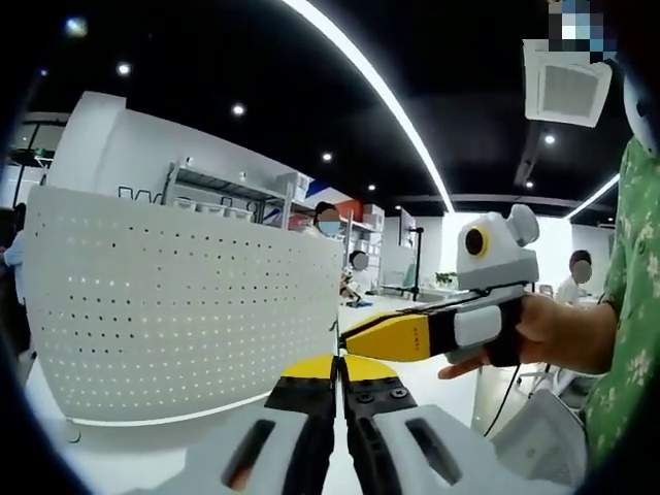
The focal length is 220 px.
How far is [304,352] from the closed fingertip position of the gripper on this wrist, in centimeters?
42.1

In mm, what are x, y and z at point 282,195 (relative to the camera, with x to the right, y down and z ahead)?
(-686, -736, 2679)

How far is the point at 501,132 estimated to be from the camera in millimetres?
2028

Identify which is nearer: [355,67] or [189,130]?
[355,67]

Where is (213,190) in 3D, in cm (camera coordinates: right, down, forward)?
(-155.4, -79.9, 239.9)

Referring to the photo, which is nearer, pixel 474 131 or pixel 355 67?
pixel 355 67

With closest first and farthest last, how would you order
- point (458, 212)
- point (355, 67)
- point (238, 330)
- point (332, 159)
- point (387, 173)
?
1. point (238, 330)
2. point (355, 67)
3. point (332, 159)
4. point (387, 173)
5. point (458, 212)

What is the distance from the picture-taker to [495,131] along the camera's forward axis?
206.6cm

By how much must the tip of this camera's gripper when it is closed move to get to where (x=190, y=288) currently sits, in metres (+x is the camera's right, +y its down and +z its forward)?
(-0.219, 0.004, 0.152)

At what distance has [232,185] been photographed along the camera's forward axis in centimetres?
220.8

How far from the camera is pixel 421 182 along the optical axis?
4.37 meters

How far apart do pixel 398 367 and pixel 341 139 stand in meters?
3.32

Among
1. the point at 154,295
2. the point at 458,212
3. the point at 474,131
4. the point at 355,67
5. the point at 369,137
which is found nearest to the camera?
the point at 154,295

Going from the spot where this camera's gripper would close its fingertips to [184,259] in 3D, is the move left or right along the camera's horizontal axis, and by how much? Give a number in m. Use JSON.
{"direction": "left", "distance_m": 0.222}

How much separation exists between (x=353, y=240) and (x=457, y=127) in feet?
9.26

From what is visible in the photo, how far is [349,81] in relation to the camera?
6.136 ft

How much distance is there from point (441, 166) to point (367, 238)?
227.6cm

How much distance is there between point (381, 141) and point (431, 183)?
187.4 centimetres

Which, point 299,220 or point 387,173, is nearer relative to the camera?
point 299,220

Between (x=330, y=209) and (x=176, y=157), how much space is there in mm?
2060

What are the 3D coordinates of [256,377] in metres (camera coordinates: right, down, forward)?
(-0.163, 0.258, 0.375)

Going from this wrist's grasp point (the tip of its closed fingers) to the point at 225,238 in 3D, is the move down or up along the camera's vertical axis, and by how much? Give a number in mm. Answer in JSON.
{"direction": "up", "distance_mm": 73}

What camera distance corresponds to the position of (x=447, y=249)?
5.14 m

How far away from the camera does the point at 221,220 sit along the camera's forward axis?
0.31m

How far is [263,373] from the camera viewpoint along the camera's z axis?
0.39 m

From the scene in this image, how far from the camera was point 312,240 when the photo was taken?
49.3cm

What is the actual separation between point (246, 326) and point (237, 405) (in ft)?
0.60
